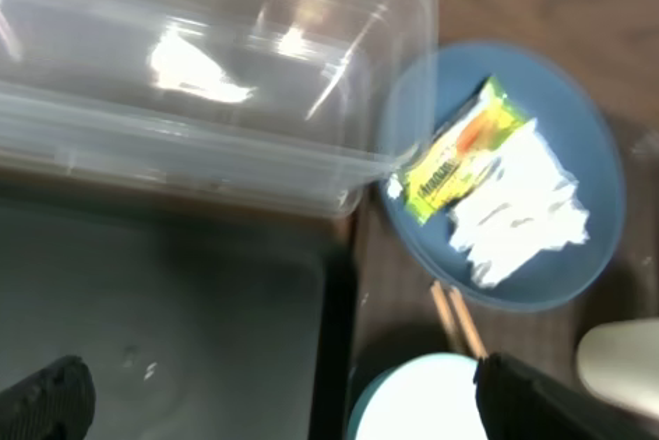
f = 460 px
The black tray at 31,273 is located 24.7 centimeters from the end effector's fingertips.
The remaining forward travel before the fingers are even with the bowl at 559,273 is 21.2 centimeters.
To line the gripper up with the bowl at 559,273, it needs to move 20.7 centimeters to the right.
